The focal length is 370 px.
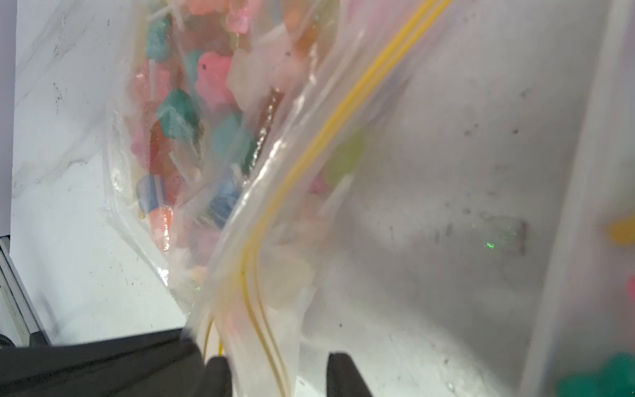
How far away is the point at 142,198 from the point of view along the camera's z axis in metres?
0.203

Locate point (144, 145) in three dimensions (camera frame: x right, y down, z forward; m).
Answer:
(-0.094, -0.027, 0.187)

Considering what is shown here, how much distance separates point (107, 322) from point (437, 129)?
0.909ft

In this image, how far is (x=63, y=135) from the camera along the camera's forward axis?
1.019 feet

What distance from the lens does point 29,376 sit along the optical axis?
0.275ft

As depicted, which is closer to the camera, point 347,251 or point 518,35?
point 518,35

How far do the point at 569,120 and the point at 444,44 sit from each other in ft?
0.119

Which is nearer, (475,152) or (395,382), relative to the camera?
(475,152)

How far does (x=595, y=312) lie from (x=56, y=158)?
395 mm

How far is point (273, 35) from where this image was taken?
0.129 meters

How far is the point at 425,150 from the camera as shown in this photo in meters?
0.116

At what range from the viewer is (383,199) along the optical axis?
0.125m

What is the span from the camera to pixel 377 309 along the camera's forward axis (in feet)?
0.431

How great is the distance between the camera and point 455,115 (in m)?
0.109

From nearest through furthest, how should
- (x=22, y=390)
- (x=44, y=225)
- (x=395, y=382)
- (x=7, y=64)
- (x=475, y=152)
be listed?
(x=22, y=390) < (x=475, y=152) < (x=395, y=382) < (x=44, y=225) < (x=7, y=64)

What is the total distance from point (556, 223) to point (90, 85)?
30.3 cm

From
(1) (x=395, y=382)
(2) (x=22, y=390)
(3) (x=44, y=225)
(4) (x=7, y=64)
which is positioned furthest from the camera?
(4) (x=7, y=64)

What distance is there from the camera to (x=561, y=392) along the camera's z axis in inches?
3.57

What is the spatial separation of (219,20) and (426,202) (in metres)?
0.104

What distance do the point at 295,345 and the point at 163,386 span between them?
6.0 cm

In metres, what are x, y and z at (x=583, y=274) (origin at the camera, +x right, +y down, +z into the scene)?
(0.058, 0.015, 0.091)

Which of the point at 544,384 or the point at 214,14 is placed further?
the point at 214,14

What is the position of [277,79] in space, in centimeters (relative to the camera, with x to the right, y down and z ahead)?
(-1.5, -4.0, 13.0)
